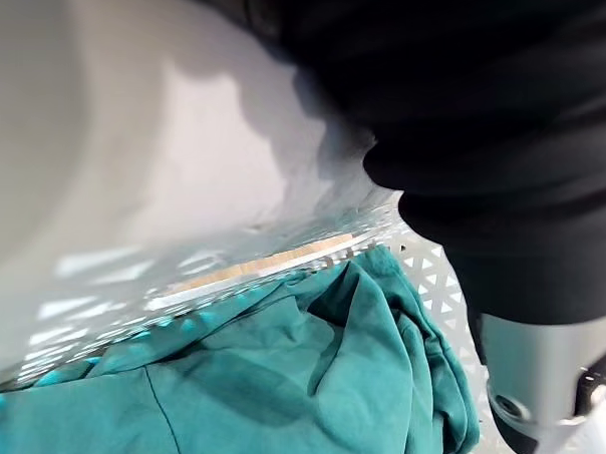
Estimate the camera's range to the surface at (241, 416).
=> 139 mm
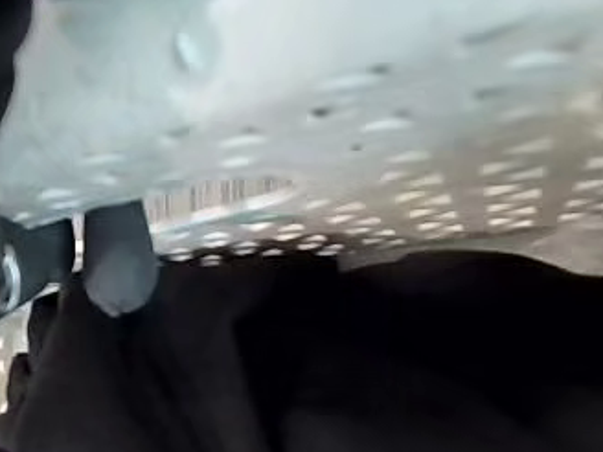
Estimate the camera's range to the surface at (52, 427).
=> 118 mm
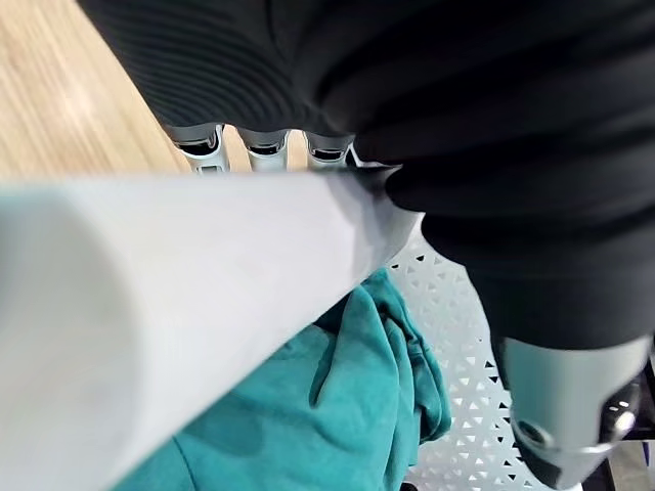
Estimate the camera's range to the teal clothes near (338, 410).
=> 155 mm
